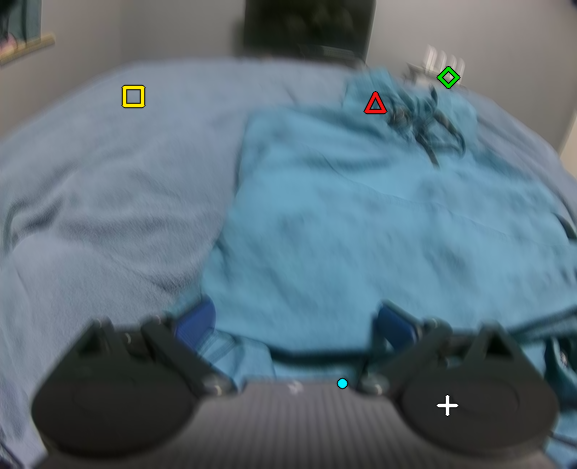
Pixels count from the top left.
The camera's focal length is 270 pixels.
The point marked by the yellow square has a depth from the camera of 487 millimetres.
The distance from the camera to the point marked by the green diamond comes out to 1509 millimetres.
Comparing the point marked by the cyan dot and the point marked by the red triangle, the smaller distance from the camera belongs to the point marked by the cyan dot.
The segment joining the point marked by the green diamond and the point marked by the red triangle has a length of 1723 millimetres.
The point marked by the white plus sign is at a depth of 46 millimetres.
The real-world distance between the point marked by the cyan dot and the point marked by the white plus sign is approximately 27 millimetres.
